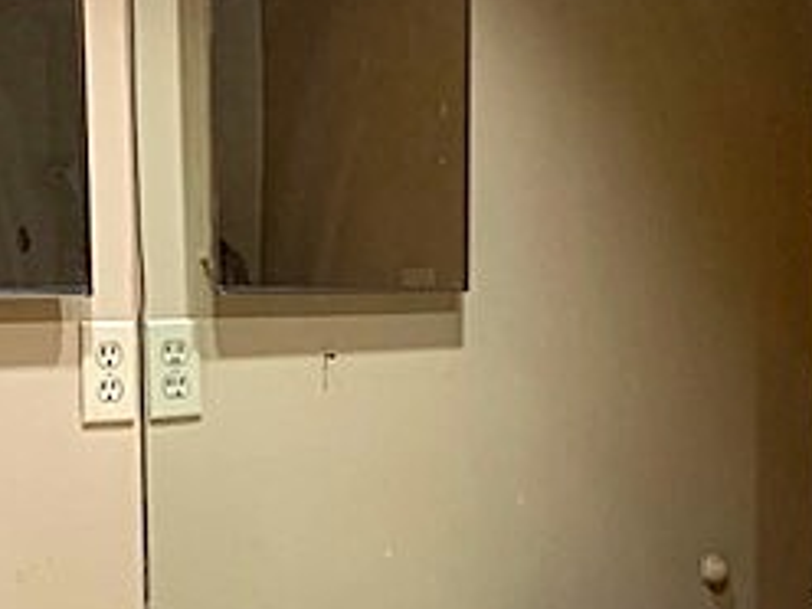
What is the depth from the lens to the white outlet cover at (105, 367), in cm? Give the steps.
Edges: (110, 319), (110, 428)
True size parallel to the image plane ≈ 13.0 cm
Size in the image = 428 - 319 = 109 px
Focal length ≈ 1620 px
Depth = focal length · true size / size in the image = 1620 · 13.0 / 109 = 193.2 cm
